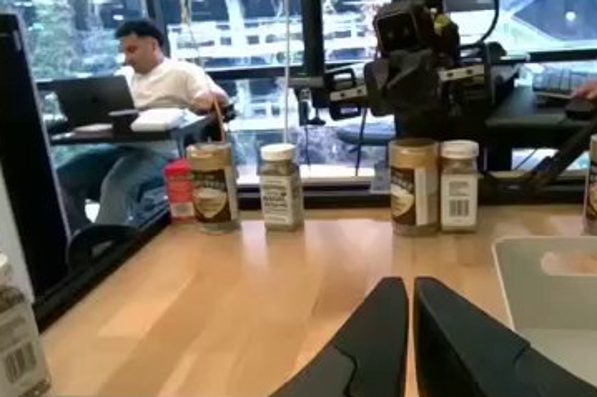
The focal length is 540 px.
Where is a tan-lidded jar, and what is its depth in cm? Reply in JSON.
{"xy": [413, 151], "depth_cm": 61.6}
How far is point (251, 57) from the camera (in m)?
3.39
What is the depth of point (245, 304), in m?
0.51
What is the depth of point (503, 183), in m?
0.75
